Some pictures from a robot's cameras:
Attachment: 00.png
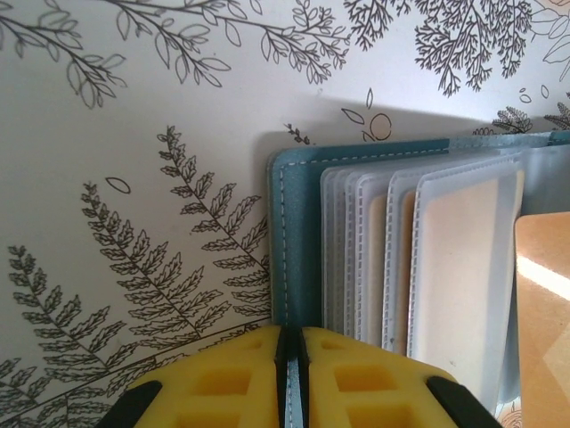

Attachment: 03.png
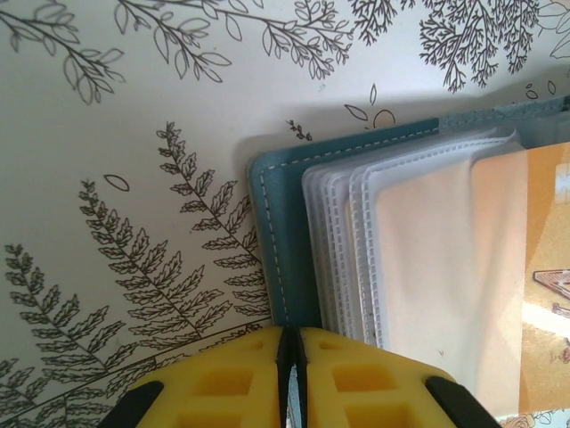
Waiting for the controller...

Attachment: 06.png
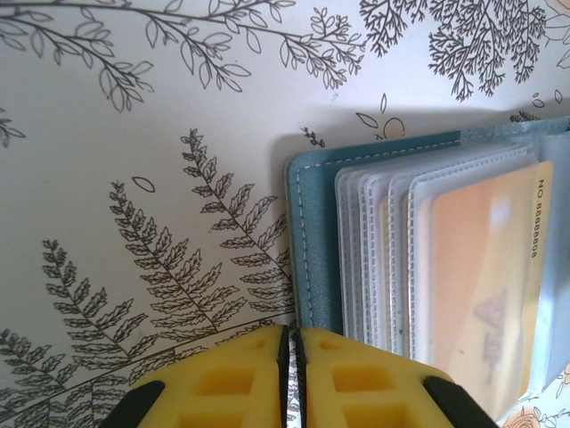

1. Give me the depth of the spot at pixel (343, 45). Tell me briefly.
The depth of the spot at pixel (343, 45) is 9 cm.
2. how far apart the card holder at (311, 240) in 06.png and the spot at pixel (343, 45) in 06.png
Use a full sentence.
The segment joining the card holder at (311, 240) in 06.png and the spot at pixel (343, 45) in 06.png has a length of 5 cm.
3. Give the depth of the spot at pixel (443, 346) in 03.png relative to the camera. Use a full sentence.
The distance between the lens and the spot at pixel (443, 346) in 03.png is 9 cm.
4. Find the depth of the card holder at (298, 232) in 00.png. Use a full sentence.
The z-distance from the camera to the card holder at (298, 232) in 00.png is 9 cm.
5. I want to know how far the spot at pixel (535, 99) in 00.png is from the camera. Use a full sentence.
The range from the camera to the spot at pixel (535, 99) in 00.png is 12 cm.
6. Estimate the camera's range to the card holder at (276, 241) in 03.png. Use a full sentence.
The card holder at (276, 241) in 03.png has a depth from the camera of 9 cm.
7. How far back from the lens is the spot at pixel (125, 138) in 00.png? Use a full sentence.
The z-distance from the camera to the spot at pixel (125, 138) in 00.png is 7 cm.
